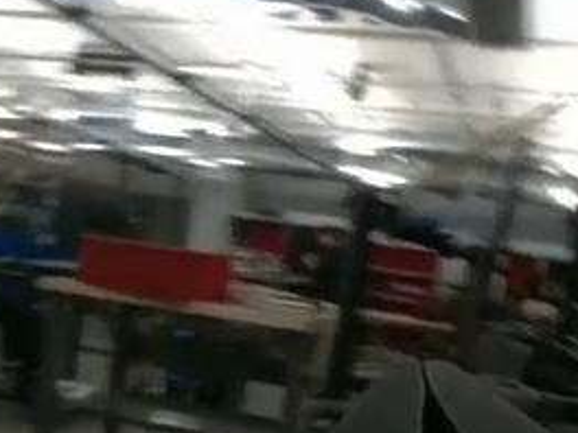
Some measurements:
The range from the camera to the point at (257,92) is 199.2 in.
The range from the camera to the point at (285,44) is 180.2 in.
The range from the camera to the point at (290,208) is 208.0 in.
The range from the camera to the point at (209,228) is 209.7 in.
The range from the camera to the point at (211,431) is 145.0 in.
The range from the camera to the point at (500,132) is 186.6 in.
